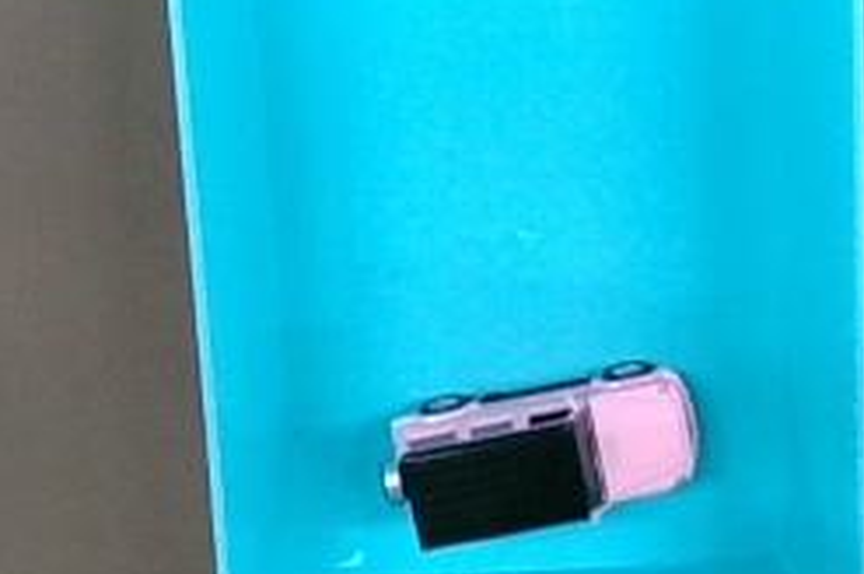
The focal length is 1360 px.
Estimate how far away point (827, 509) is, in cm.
51.3
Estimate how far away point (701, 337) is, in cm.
58.1
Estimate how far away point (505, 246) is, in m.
0.578
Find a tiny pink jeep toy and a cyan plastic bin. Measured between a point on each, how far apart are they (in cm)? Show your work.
Tiny pink jeep toy: at (515, 460), depth ≈ 54.0 cm
Cyan plastic bin: at (526, 82), depth ≈ 56.8 cm
Difference across the image ≈ 15.3 cm
Depth difference = 56.8 - 54.0 = 2.8 cm
Total distance = √(difference across the image² + depth difference²) = √(15.3² + 2.8²) = 15.6 cm
